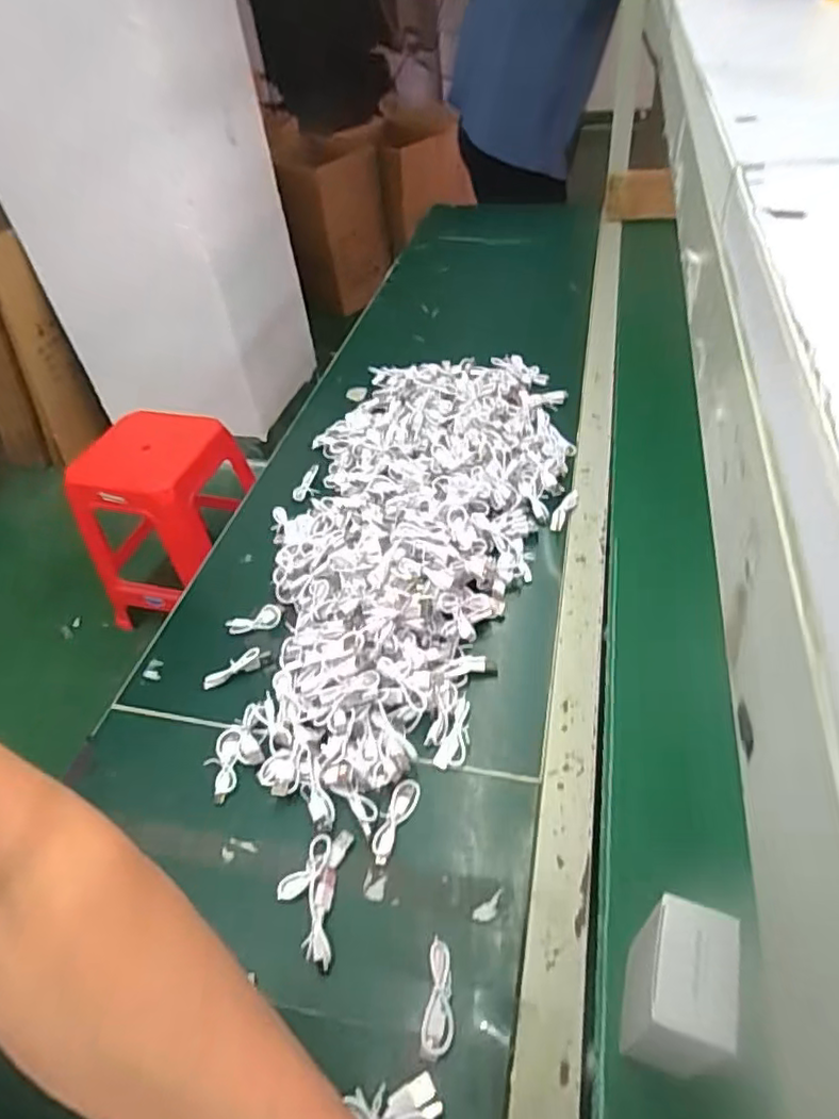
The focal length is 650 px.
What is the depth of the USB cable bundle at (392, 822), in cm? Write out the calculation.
Endpoints: (414, 779), (375, 865)
Actual size ≈ 7.3 cm
Size in the image = √((414 - 375)² + (865 - 779)²) = 94 px
Depth = focal length · actual size / size in the image = 650 · 7.3 / 94 = 50.5 cm
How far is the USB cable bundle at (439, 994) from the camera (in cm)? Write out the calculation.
Endpoints: (445, 942), (432, 1062)
Actual size ≈ 7.7 cm
Size in the image = √((445 - 432)² + (1062 - 942)²) = 121 px
Depth = focal length · actual size / size in the image = 650 · 7.7 / 121 = 41.4 cm
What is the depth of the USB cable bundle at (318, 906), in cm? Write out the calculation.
Endpoints: (347, 831), (321, 972)
Actual size ≈ 10.3 cm
Size in the image = √((347 - 321)² + (972 - 831)²) = 143 px
Depth = focal length · actual size / size in the image = 650 · 10.3 / 143 = 46.8 cm
